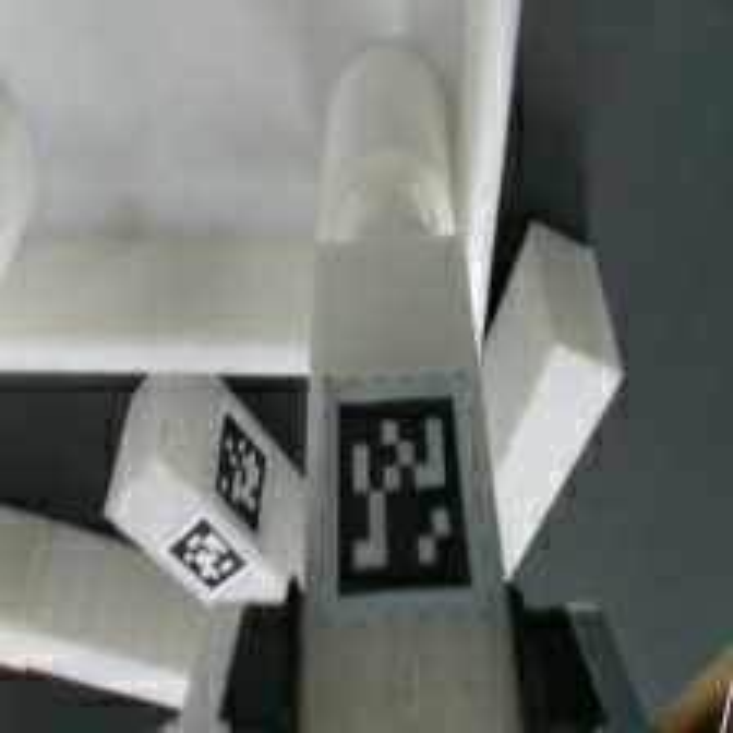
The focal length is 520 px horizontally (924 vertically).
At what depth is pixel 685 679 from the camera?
28.0 centimetres

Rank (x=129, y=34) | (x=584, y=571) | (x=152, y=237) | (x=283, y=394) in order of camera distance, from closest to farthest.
(x=129, y=34), (x=152, y=237), (x=283, y=394), (x=584, y=571)

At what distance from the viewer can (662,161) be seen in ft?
0.485

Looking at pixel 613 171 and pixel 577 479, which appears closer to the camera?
pixel 613 171

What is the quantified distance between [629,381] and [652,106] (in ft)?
0.207

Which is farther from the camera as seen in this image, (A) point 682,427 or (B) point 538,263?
(A) point 682,427

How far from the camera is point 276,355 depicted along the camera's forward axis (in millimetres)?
140

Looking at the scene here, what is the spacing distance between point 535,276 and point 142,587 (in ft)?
0.603

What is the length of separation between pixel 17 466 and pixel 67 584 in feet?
0.112

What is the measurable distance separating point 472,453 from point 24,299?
13.3 centimetres

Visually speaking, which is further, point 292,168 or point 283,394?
point 283,394

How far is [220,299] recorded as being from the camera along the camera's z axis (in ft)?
0.480

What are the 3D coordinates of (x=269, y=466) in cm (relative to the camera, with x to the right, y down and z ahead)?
(-3.9, 2.3, 19.9)

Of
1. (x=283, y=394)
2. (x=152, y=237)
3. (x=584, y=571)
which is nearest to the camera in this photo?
(x=152, y=237)

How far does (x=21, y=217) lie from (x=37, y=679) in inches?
8.95

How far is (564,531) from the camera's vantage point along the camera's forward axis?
0.731 ft

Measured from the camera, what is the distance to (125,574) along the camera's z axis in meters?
0.231

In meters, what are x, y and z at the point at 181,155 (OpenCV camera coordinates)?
(-0.054, -0.033, 0.146)

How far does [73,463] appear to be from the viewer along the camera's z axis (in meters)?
0.213

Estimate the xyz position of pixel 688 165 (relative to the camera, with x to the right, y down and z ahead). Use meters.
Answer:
(0.090, -0.031, 0.148)

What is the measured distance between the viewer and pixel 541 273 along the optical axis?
147mm

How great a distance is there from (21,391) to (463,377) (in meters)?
0.185

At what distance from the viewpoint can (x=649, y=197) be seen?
0.153 meters
